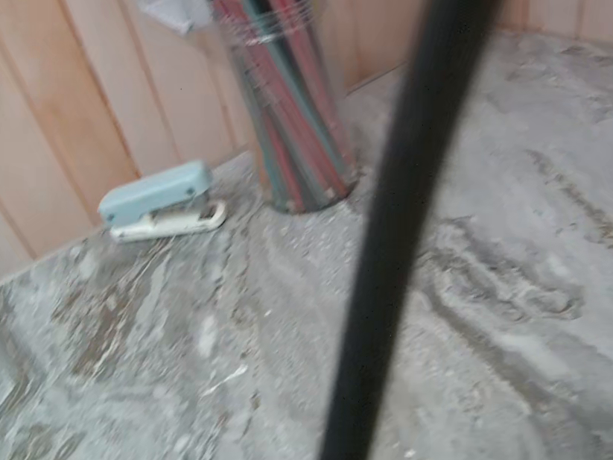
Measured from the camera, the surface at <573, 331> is 0.28 metres away.
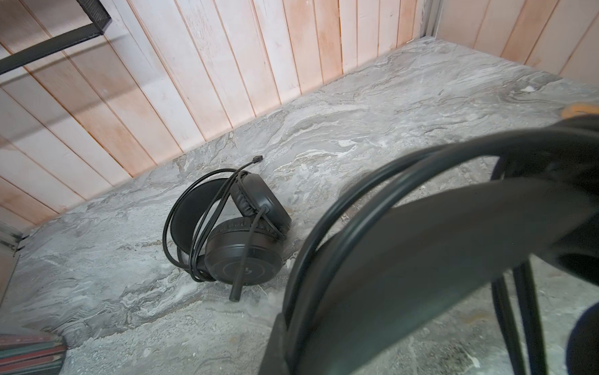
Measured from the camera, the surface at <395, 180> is 0.07 metres away.
